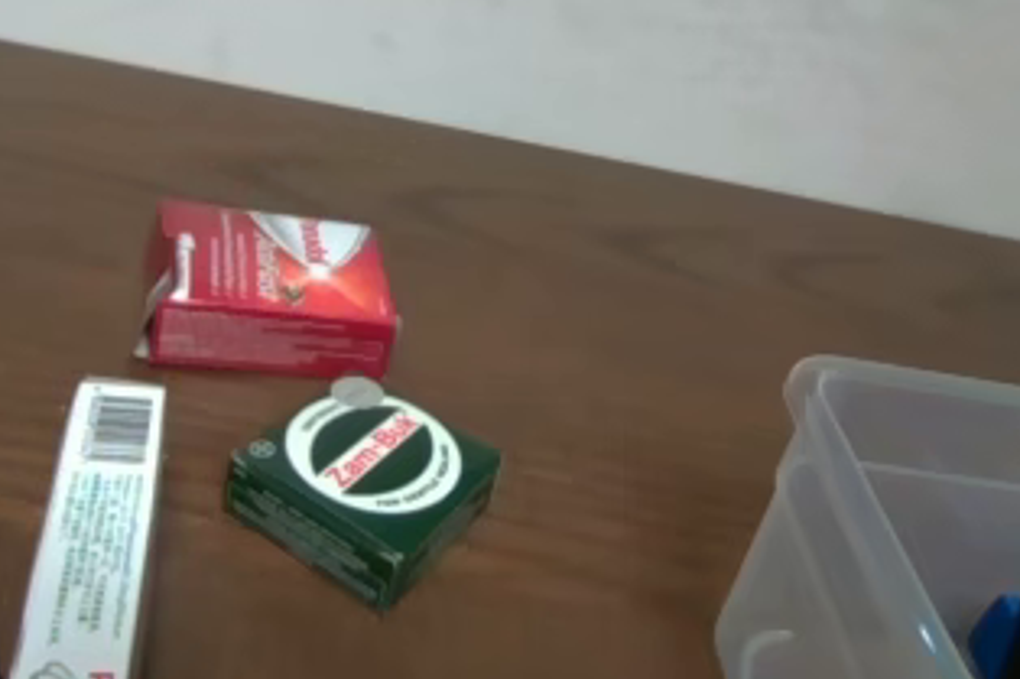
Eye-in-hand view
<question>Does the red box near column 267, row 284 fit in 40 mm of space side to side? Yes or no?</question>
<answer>No</answer>
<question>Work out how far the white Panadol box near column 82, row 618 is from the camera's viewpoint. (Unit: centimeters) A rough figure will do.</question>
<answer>23 cm</answer>
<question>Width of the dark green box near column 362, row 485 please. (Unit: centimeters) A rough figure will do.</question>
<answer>6 cm</answer>
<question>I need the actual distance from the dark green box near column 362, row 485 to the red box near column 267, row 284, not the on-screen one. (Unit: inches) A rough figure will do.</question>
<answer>4 in</answer>
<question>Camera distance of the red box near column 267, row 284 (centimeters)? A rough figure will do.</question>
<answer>38 cm</answer>
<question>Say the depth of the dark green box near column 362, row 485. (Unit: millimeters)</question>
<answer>319 mm</answer>
